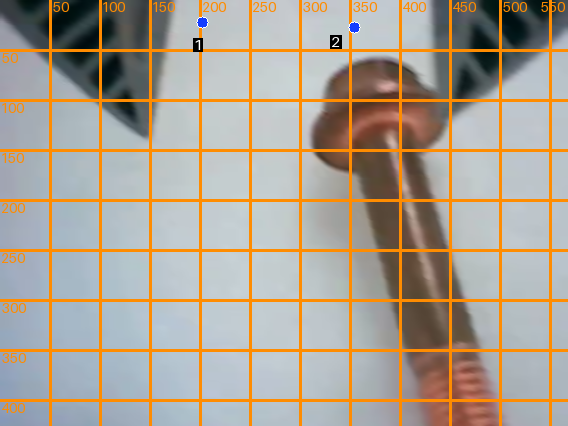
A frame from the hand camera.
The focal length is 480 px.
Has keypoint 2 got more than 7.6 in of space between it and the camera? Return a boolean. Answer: false
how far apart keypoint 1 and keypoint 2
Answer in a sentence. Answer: It's about 1.9 in.
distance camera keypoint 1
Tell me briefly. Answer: Close to 6.1 in.
